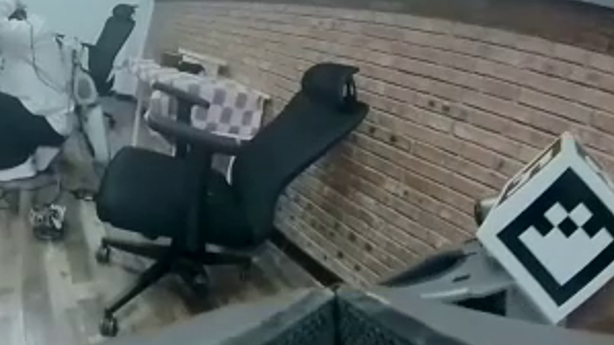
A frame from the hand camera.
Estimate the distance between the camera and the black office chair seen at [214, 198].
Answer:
About 42.2 inches.
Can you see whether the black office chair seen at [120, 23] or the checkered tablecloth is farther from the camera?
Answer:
The black office chair.
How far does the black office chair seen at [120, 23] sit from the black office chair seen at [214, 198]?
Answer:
About 96.6 inches.
